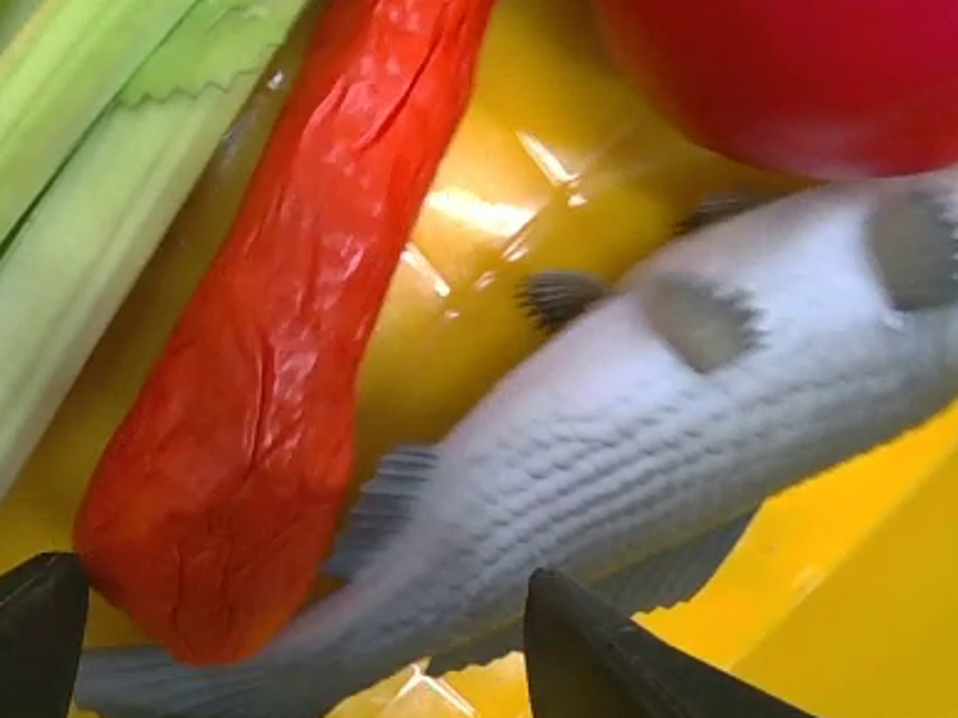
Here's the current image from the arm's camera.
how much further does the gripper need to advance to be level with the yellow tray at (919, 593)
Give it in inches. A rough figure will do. Roughly 1 in.
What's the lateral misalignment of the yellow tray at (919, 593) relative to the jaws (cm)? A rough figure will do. Best guess: 13 cm to the right.
